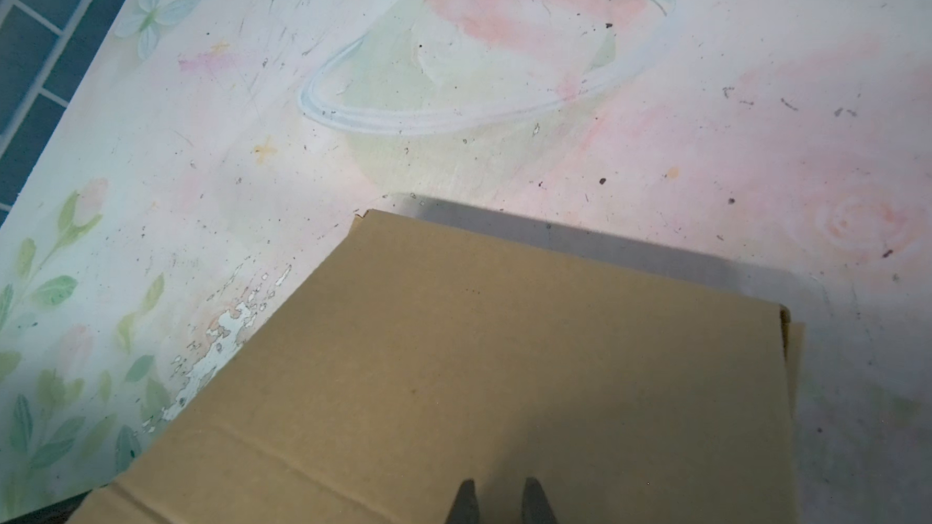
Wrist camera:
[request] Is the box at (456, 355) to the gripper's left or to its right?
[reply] left
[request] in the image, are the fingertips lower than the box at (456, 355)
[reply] yes
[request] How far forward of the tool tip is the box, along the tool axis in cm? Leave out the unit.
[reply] 5.0
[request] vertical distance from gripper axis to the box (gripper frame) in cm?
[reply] up by 0.7
